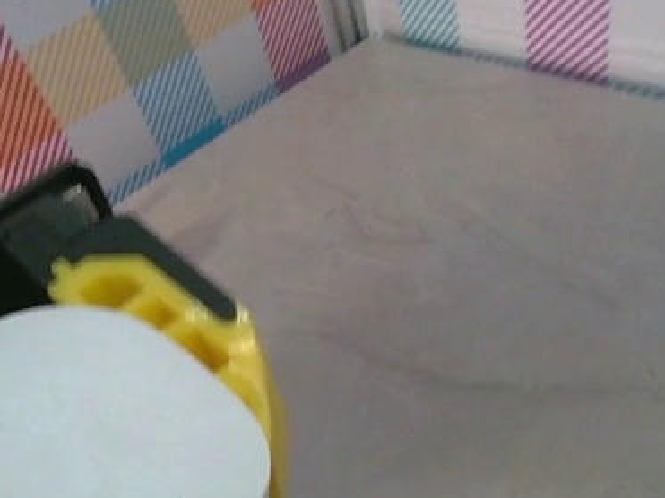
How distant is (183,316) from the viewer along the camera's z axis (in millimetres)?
136

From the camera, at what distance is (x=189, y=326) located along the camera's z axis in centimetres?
13.5

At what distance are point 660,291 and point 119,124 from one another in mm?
555

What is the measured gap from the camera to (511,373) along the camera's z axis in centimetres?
44.5

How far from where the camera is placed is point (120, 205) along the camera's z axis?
0.720 metres

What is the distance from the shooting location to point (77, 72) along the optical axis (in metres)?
0.713

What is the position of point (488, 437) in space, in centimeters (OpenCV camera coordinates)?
(9.1, 11.1, 41.4)

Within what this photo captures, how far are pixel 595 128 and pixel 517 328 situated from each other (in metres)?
0.233

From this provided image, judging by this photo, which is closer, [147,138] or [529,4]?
[529,4]

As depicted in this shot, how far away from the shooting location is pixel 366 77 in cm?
79.8

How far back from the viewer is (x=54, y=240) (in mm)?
147

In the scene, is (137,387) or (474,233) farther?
(474,233)

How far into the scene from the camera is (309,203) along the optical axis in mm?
642

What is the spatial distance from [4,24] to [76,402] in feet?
2.152

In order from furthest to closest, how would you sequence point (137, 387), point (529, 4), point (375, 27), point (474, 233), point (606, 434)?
point (375, 27) > point (529, 4) > point (474, 233) > point (606, 434) > point (137, 387)

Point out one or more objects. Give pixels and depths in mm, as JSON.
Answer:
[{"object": "case", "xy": [101, 443], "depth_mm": 96}]

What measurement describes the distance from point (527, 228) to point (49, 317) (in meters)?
0.471

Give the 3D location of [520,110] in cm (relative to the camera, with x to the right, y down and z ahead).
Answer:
(16.9, -12.5, 67.1)
